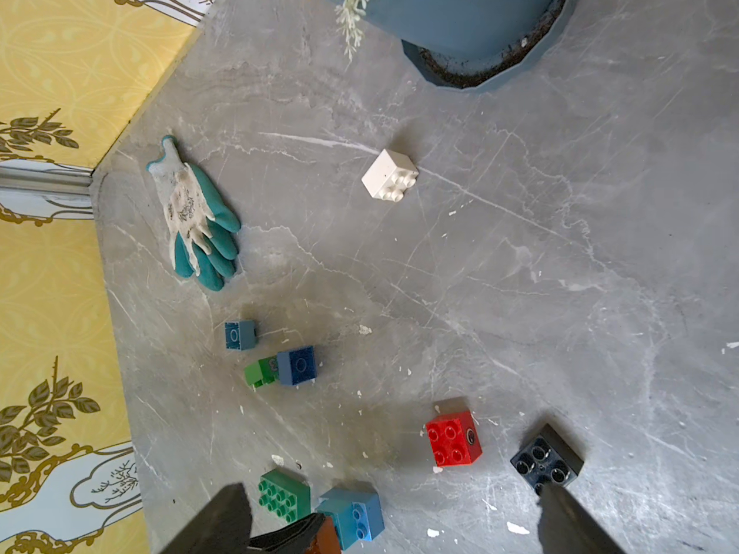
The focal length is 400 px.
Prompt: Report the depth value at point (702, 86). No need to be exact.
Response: 21 centimeters

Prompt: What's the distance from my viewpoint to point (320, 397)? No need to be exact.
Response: 42 centimeters

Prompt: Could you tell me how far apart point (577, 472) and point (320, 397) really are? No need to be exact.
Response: 25 centimeters

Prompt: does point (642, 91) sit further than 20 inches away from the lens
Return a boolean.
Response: false

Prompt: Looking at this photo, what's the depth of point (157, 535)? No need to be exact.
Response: 69 centimeters

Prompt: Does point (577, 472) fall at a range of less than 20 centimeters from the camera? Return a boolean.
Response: false

